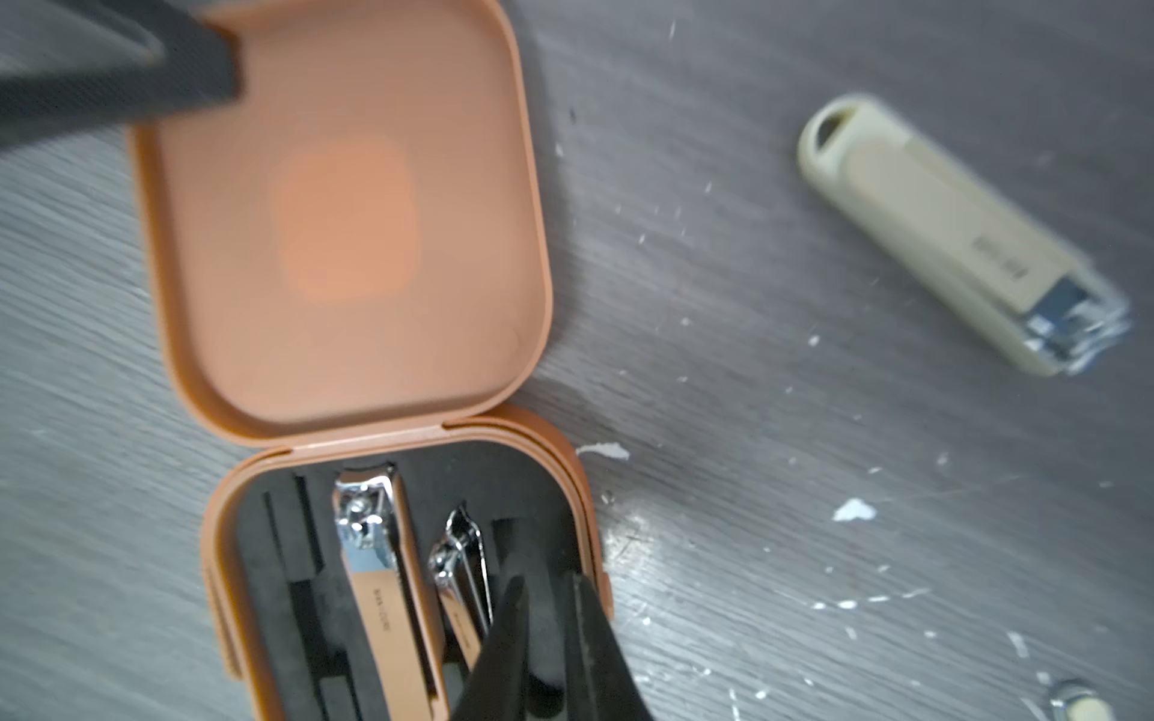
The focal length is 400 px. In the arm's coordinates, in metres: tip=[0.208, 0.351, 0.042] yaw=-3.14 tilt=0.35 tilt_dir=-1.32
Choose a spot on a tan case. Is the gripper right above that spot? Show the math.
Tan case: at (342, 203)
Where the gripper would land: (569, 562)
Error right in the image ≈ -0.065 m
Error up in the image ≈ 0.088 m
Image right, in the arm's axes = (cos(yaw), sin(yaw)) = (cos(-3.14), sin(-3.14)) = (-1.000, -0.002)
Image up, in the arm's axes = (-sin(yaw), cos(yaw)) = (0.002, -1.000)
Move = error right × image right + error up × image up = -0.065 × (-1.000, -0.002) + 0.088 × (0.002, -1.000) = (0.065, -0.088) m
Target = tip + move = (0.208, 0.351) + (0.065, -0.088) = (0.273, 0.263) m
Length of the move = √(0.065² + (-0.088)²) = 0.109 m
Lined up (within 0.02 m)? 0.109 ≥ 0.02, so no
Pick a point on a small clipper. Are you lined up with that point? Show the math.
Small clipper: at (1023, 286)
Where the gripper would land: (569, 562)
Error right in the image ≈ 0.107 m
Error up in the image ≈ 0.068 m
Image right, in the arm's axes = (cos(yaw), sin(yaw)) = (cos(-3.14), sin(-3.14)) = (-1.000, -0.002)
Image up, in the arm's axes = (-sin(yaw), cos(yaw)) = (0.002, -1.000)
Move = error right × image right + error up × image up = 0.107 × (-1.000, -0.002) + 0.068 × (0.002, -1.000) = (-0.107, -0.068) m
Target = tip + move = (0.208, 0.351) + (-0.107, -0.068) = (0.101, 0.283) m
Length of the move = √((-0.107)² + (-0.068)²) = 0.127 m
Lined up (within 0.02 m)? 0.127 ≥ 0.02, so no
